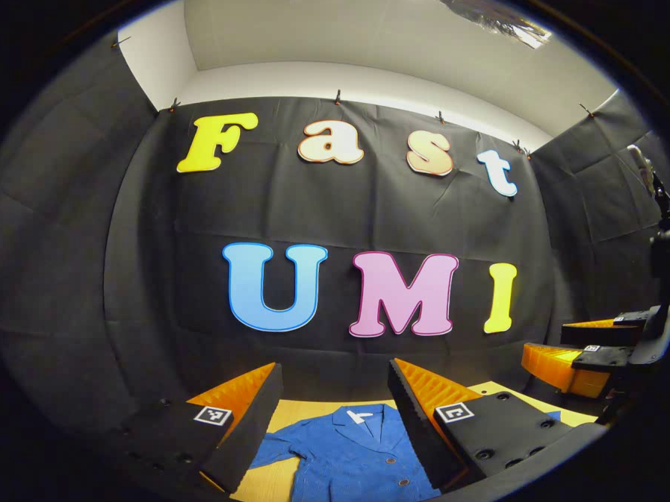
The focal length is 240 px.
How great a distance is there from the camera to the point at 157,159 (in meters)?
0.666

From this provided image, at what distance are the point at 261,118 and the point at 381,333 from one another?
907 millimetres

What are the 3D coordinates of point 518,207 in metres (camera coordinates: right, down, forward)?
(0.685, -0.194, 0.685)

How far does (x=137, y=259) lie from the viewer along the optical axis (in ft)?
1.989

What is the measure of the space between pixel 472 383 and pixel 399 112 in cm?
118.6

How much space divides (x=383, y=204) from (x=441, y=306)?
1.315ft

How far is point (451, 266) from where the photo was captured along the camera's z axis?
68.3cm

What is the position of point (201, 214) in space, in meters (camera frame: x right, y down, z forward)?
(-0.436, -0.141, 0.687)

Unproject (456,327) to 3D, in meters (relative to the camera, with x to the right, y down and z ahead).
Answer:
(0.404, 0.284, 0.682)

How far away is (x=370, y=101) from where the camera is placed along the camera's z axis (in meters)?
0.747

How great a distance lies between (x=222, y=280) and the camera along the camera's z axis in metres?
0.677

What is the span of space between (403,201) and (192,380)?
1.045 meters

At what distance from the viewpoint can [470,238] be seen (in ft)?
2.298

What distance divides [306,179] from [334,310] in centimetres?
45.4

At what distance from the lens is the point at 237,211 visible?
68.8cm

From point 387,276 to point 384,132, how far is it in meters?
0.542

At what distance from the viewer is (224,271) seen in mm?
678

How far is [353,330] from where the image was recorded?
2.222ft
